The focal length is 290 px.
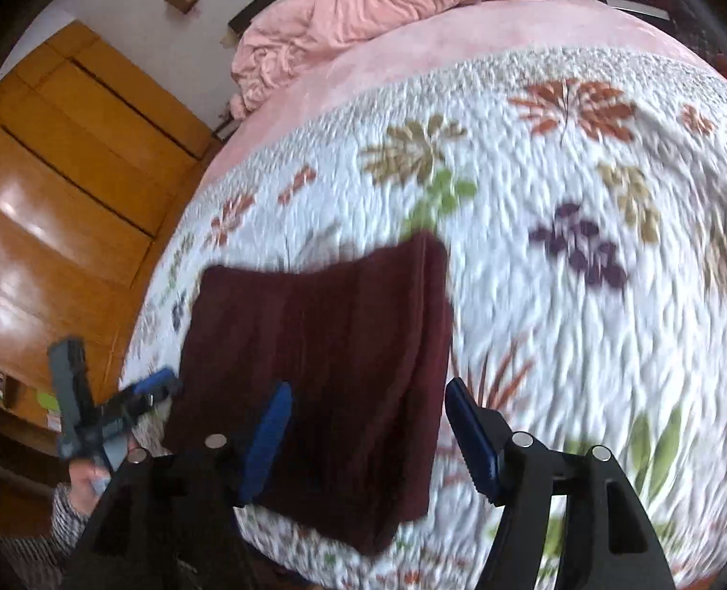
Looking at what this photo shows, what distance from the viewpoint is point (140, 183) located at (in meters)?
1.454

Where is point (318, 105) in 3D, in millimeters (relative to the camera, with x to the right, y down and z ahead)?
(-107, -452, 587)

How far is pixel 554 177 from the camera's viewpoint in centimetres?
20.2

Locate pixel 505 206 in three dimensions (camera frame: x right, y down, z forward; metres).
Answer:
(0.119, -0.075, 0.218)

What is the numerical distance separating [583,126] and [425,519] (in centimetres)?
37.3

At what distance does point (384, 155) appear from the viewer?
33.5cm

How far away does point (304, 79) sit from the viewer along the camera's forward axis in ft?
2.886

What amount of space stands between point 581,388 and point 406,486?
4.85 inches

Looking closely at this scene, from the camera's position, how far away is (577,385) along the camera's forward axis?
135mm

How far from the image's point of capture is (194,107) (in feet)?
5.717

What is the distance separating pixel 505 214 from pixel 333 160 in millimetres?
270

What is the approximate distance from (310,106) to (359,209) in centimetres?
50.8

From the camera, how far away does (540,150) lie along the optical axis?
219 mm

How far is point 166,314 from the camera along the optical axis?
0.506 metres

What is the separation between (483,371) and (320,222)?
0.246 m

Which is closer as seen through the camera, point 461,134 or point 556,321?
point 556,321

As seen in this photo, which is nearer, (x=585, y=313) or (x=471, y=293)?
(x=585, y=313)

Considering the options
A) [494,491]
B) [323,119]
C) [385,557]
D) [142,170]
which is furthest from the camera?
[142,170]

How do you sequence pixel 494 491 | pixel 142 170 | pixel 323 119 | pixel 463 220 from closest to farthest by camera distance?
pixel 494 491 < pixel 463 220 < pixel 323 119 < pixel 142 170

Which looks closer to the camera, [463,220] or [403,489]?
[403,489]

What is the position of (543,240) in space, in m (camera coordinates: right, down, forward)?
(0.135, -0.042, 0.188)

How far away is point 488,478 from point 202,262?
55.9 cm

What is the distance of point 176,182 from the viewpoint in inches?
66.89
